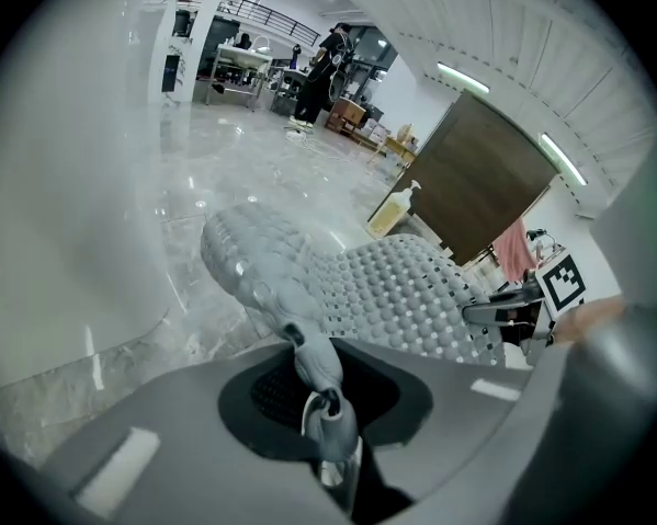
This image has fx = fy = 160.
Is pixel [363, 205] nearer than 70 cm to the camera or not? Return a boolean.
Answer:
False
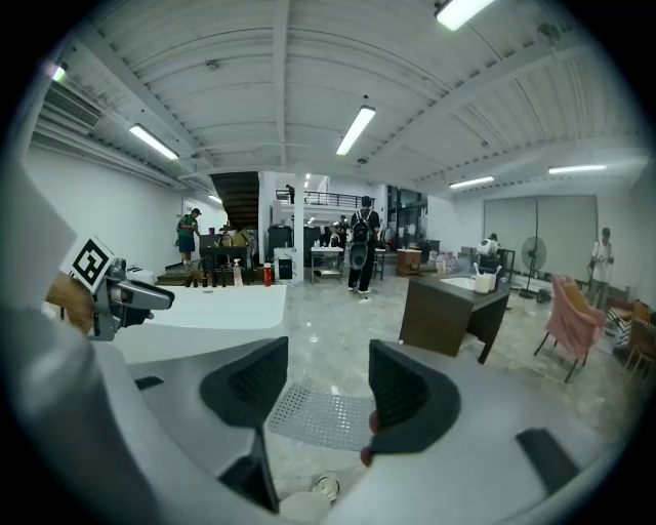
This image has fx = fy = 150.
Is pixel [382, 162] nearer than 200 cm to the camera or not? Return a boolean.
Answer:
False
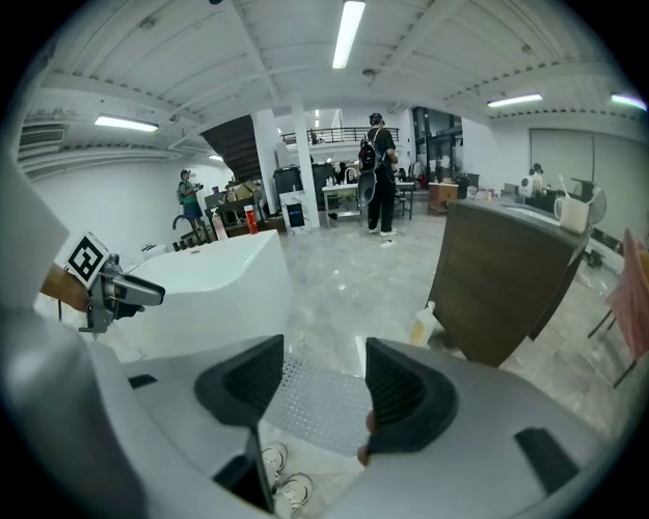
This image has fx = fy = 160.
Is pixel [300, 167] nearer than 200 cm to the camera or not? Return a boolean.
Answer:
False
